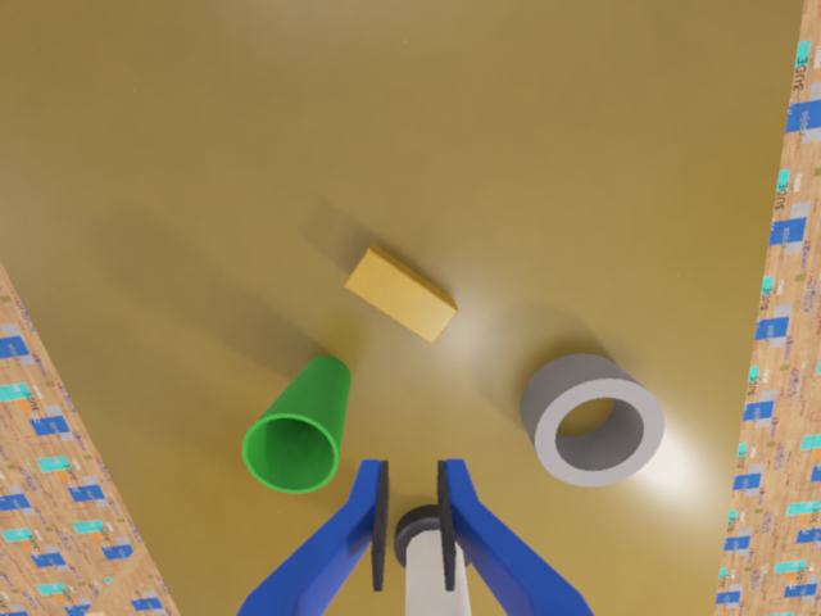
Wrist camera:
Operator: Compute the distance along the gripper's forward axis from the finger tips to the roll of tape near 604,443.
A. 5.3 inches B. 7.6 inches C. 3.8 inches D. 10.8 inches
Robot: B. 7.6 inches
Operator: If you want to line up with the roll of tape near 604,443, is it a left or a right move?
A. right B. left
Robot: A. right
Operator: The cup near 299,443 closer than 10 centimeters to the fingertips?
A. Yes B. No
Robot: B. No
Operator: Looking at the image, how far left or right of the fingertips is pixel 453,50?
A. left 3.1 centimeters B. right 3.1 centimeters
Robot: B. right 3.1 centimeters
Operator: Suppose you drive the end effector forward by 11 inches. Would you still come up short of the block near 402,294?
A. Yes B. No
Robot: B. No
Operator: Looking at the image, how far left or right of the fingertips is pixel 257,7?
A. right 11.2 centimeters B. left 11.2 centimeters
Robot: B. left 11.2 centimeters
